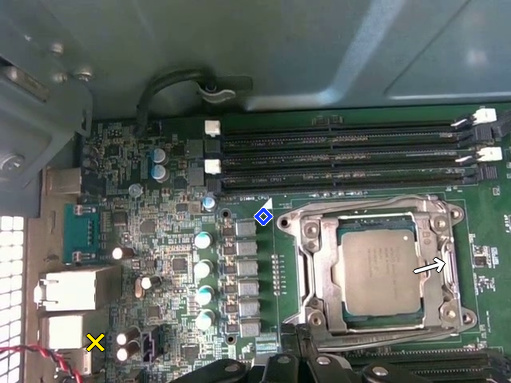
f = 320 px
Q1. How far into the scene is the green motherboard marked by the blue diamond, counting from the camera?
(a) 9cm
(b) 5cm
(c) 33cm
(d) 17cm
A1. d

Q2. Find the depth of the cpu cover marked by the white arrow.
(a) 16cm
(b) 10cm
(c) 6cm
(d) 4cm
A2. a

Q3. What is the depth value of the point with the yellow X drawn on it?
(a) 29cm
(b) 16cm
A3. b

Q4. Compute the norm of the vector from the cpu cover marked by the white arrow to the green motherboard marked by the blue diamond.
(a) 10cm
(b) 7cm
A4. a

